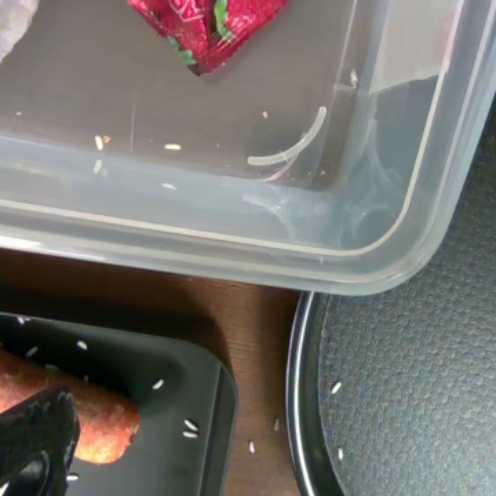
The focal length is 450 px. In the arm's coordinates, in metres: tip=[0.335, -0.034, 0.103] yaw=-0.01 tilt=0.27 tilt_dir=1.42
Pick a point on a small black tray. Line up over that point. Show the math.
Small black tray: at (179, 400)
Spot straight below the gripper: (285, 279)
Gap right in the picture ≈ -0.049 m
Gap up in the picture ≈ -0.060 m
Picture right, in the arm's axes = (cos(yaw), sin(yaw)) = (cos(-0.01), sin(-0.01)) = (1.000, -0.010)
Picture up, in the arm's axes = (-sin(yaw), cos(yaw)) = (0.010, 1.000)
Move = gap right · picture right + gap up · picture up = -0.049 · (1.000, -0.010) + (-0.060) · (0.010, 1.000) = (-0.050, -0.060) m
Goal = tip + move = (0.335, -0.034) + (-0.050, -0.060) = (0.285, -0.094) m
Distance to move = √((-0.050)² + (-0.060)²) = 0.078 m
Lined up before the move (within 0.02 m)? 0.078 ≥ 0.02, so no
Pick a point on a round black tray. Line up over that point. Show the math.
Round black tray: at (448, 372)
Spot straight below the gripper: (285, 279)
Gap right in the picture ≈ 0.080 m
Gap up in the picture ≈ -0.048 m
Picture right, in the arm's axes = (cos(yaw), sin(yaw)) = (cos(-0.01), sin(-0.01)) = (1.000, -0.010)
Picture up, in the arm's axes = (-sin(yaw), cos(yaw)) = (0.010, 1.000)
Move = gap right · picture right + gap up · picture up = 0.080 · (1.000, -0.010) + (-0.048) · (0.010, 1.000) = (0.080, -0.049) m
Goal = tip + move = (0.335, -0.034) + (0.080, -0.049) = (0.415, -0.083) m
Distance to move = √(0.080² + (-0.049)²) = 0.094 m
Lined up before the move (within 0.02 m)? 0.094 ≥ 0.02, so no
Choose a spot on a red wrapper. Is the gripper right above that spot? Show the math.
Red wrapper: at (207, 25)
Spot straight below the gripper: (285, 279)
Gap right in the picture ≈ -0.030 m
Gap up in the picture ≈ 0.101 m
Picture right, in the arm's axes = (cos(yaw), sin(yaw)) = (cos(-0.01), sin(-0.01)) = (1.000, -0.010)
Picture up, in the arm's axes = (-sin(yaw), cos(yaw)) = (0.010, 1.000)
Move = gap right · picture right + gap up · picture up = -0.030 · (1.000, -0.010) + 0.101 · (0.010, 1.000) = (-0.029, 0.101) m
Goal = tip + move = (0.335, -0.034) + (-0.029, 0.101) = (0.306, 0.067) m
Distance to move = √((-0.029)² + 0.101²) = 0.105 m
Lined up (within 0.02 m)? 0.105 ≥ 0.02, so no
